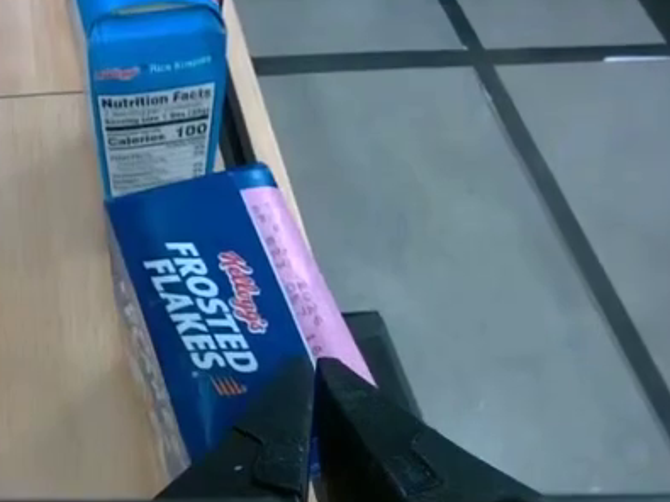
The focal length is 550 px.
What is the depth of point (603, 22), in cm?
194.5
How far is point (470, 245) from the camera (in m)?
1.415
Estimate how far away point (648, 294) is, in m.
1.453
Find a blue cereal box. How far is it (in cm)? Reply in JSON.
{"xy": [155, 43], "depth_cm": 15.1}
